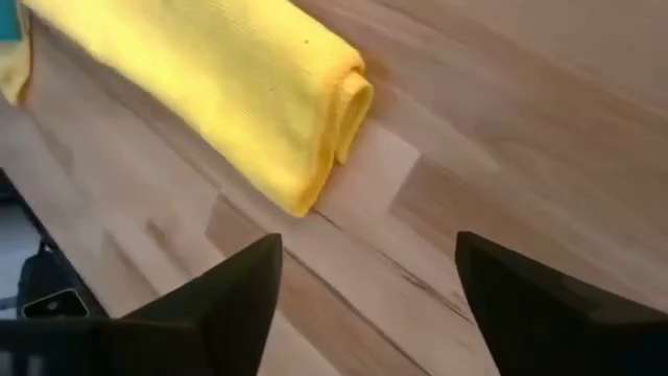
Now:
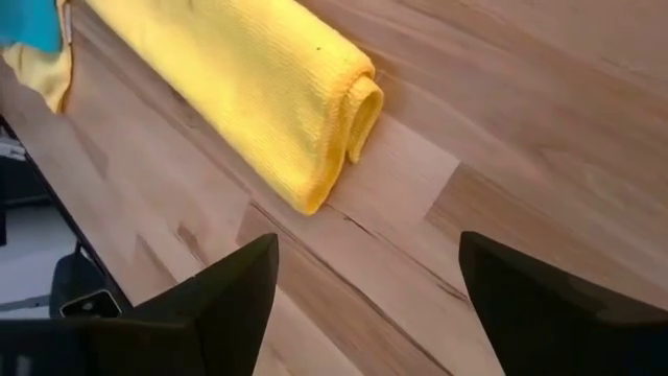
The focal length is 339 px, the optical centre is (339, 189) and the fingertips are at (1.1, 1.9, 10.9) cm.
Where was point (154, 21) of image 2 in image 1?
[120, 20]
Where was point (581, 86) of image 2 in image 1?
[534, 79]
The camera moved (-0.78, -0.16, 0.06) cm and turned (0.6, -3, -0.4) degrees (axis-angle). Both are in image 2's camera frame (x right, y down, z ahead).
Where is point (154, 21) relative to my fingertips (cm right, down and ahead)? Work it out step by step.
Same point in image 1: (120, 20)
Lens distortion: too large to triangulate
Estimated depth ≈ 22.5 cm
Right of the camera ≈ -12.4 cm
Down from the camera ≈ -11.3 cm
Offset = (right, down, depth) - fingertips = (-12.4, -11.3, 22.5) - (1.1, 1.9, 10.9) = (-13.5, -13.2, 11.6) cm
Between the fingers? no
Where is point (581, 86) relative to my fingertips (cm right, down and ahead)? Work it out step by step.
Same point in image 1: (534, 79)
Lens distortion: small
Without the rotation = (534, 79) rotated by (-0.6, 3, 0.4) degrees = (558, 81)
Disparity in x = 558 - 581 = -23 px
Pixels from centre = 558 - 339 = 219 px
Depth = (focal length × move right - pixels from centre × move ahead) / disparity = (339 × (-0.78) - 219 × 0.06) / (-23) = (-264.42 - 13.14) / (-23) = -277.56 / (-23) = 12.1 cm
Right of the camera = (x - centre x) × depth / focal length = (581 - 339) × 12.1 / 339 = 8.6 cm
Down from the camera = (y - centre y) × depth / focal length = (86 - 189) × 12.1 / 339 = -3.7 cm
Offset = (right, down, depth) - fingertips = (8.6, -3.7, 12.1) - (1.1, 1.9, 10.9) = (7.5, -5.6, 1.2) cm
Between the fingers? no
